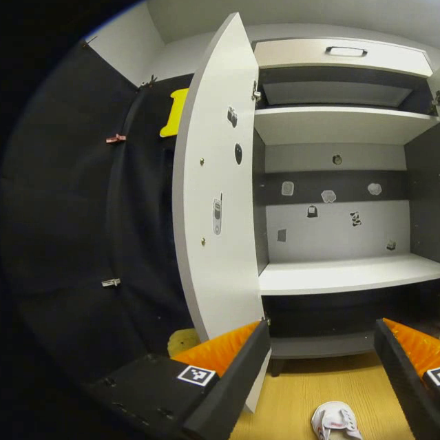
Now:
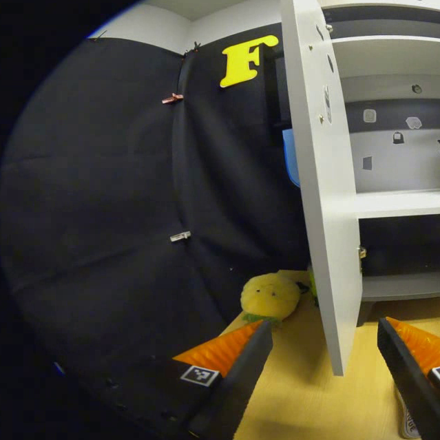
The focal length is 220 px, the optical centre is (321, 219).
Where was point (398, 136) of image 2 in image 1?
[312, 210]
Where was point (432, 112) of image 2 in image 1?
[349, 184]
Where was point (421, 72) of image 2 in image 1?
[344, 141]
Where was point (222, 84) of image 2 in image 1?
[161, 133]
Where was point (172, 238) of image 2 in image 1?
[103, 283]
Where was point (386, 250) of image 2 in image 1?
[296, 313]
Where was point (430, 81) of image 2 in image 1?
[352, 150]
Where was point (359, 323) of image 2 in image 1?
[272, 379]
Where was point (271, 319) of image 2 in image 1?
hidden
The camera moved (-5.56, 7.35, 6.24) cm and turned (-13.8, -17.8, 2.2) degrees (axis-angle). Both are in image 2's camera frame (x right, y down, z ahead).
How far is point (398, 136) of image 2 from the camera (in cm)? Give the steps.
Match in image 1: (312, 210)
Lens distortion: too large to triangulate
Depth by eye ~ 58.8 cm
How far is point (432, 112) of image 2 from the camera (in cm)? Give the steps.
Match in image 1: (349, 184)
Lens distortion: too large to triangulate
Depth by eye ~ 53.8 cm
